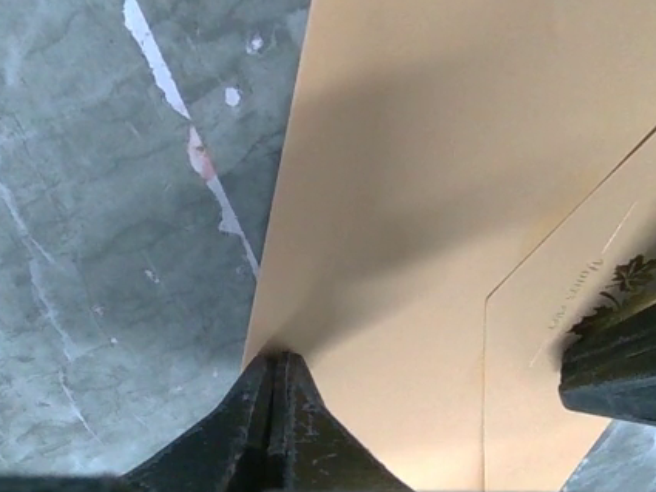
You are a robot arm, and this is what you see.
**How far ahead of the fingertips is the envelope at (527, 34), measured along the gripper's pointing direction in mm?**
18 millimetres

**How far is the envelope at (527, 34) displaced sideways from the gripper fingers in mm?**
right 41 millimetres

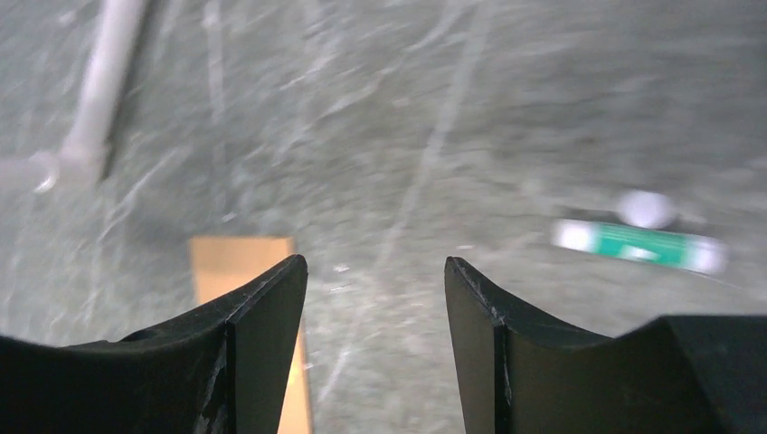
**How far ahead of the fingertips is the green label, measured along the gripper's pointing direction in mm?**
46 millimetres

**How far is the small white cap at (646, 208) displaced sideways from the gripper fingers in mm?**
right 143 millimetres

